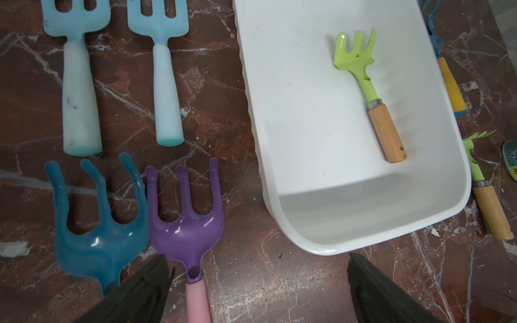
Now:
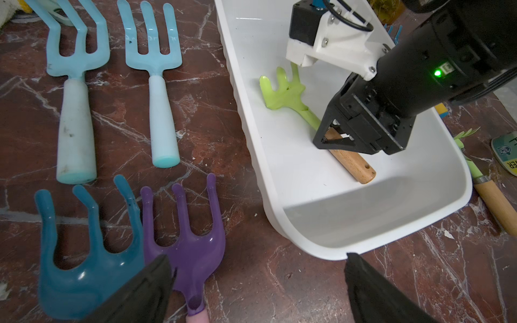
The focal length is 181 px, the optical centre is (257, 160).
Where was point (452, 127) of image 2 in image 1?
[467, 125]
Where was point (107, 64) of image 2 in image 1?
[107, 26]
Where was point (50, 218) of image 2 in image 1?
[61, 187]
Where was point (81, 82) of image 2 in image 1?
[81, 46]
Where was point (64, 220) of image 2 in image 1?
[74, 189]
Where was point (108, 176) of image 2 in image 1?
[114, 150]
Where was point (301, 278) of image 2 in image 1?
[291, 259]
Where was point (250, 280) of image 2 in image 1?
[243, 257]
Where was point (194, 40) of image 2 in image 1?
[203, 1]
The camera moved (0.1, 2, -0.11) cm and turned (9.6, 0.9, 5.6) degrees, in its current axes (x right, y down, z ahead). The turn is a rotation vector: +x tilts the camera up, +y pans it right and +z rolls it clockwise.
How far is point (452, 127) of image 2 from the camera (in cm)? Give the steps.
In image 1: (467, 125)
Lens distortion: small
Corrected for the turn = (467, 125) rotated by (-9.6, -0.9, -5.6) degrees = (452, 137)
Shift in y = 137 - 127 = 10 px
Pixels from centre = 137 - 160 = -23 px
Depth = (focal length * move down - pixels from centre * move ahead) / shift = (181 * 2 - (-23) * (-0.11)) / 10 = (362 - 2.53) / 10 = 359.47 / 10 = 35.9 cm
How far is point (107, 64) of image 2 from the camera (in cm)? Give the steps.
In image 1: (107, 26)
Lens distortion: small, but non-square pixels can throw off triangulation
Depth ~ 22.0 cm
